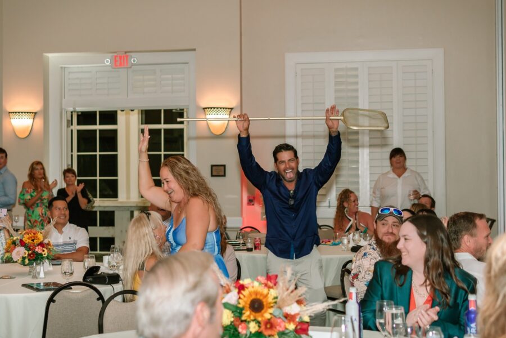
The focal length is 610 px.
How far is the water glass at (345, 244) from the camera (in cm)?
633.2
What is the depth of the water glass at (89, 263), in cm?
486.7
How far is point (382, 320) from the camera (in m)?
2.69
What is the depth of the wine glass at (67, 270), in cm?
441.4
